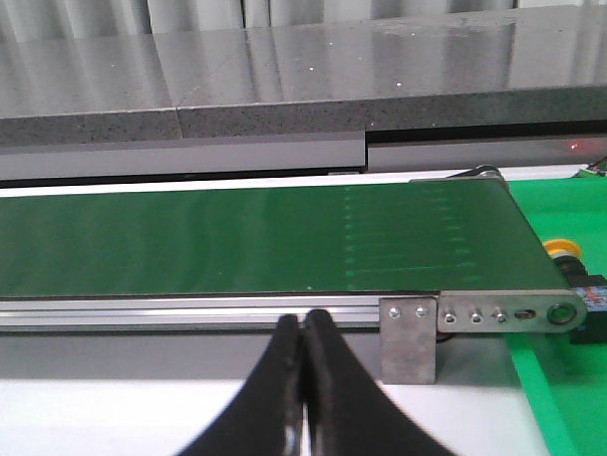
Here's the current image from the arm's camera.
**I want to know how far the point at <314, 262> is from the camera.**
Its depth is about 310mm.

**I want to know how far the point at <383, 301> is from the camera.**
Its depth is about 278mm.

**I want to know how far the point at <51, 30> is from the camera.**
Its depth is about 1069mm.

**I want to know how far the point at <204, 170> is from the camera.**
Its depth is about 583mm.

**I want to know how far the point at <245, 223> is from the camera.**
Its depth is about 363mm.

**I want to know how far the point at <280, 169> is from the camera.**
Its depth is about 573mm.

